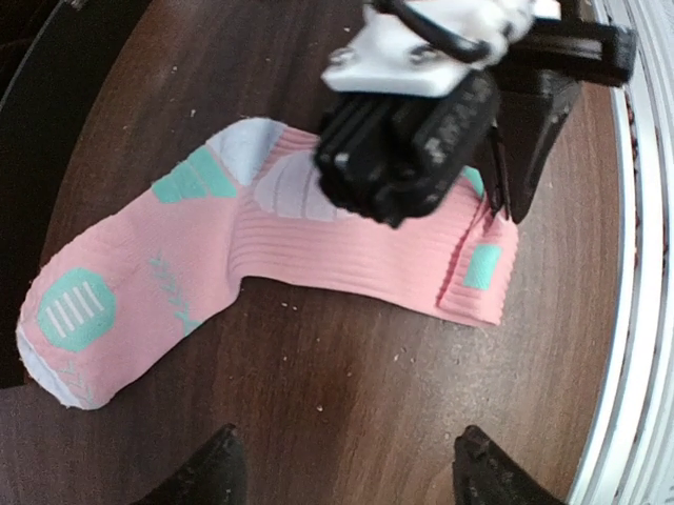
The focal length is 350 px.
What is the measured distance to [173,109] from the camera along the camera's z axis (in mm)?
204

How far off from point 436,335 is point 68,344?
213mm

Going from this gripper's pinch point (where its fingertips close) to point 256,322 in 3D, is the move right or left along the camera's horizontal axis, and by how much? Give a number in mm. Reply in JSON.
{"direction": "left", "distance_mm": 49}

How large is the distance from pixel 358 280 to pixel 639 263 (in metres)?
0.187

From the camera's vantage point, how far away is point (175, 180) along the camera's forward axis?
0.189 meters

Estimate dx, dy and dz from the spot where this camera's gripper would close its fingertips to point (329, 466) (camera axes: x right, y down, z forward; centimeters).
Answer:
(-1.0, 5.8, 7.9)

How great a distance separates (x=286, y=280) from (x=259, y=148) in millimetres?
76

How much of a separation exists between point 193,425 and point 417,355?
13.4 cm

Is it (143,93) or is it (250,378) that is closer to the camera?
(250,378)

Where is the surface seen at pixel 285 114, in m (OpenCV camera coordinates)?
(-0.036, -0.090, 0.199)

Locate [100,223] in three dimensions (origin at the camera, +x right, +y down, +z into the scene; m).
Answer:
(-0.155, -0.025, 0.187)

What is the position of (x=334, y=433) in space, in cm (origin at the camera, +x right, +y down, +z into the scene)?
(-0.6, 9.1, 17.5)

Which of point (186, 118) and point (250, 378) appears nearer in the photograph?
point (250, 378)

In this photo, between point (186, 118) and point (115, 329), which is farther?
point (186, 118)

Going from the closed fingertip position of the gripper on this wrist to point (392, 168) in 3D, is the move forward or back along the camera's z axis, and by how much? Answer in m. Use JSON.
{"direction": "back", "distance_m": 0.019}

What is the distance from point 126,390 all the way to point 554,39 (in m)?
0.271

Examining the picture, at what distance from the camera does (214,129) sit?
0.657 ft

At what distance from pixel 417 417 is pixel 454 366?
3.3 cm

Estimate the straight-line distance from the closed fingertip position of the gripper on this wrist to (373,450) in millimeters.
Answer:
94

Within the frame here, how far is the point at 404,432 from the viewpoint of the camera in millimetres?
173

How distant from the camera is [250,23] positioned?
21.2cm

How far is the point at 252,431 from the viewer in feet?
0.579

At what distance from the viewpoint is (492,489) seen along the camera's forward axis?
0.065m

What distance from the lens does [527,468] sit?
167 mm

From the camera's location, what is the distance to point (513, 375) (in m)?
0.175
